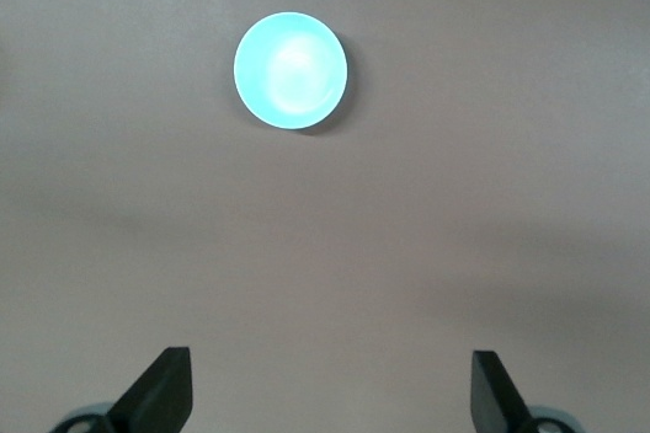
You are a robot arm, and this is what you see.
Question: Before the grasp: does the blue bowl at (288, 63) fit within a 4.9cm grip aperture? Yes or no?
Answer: No

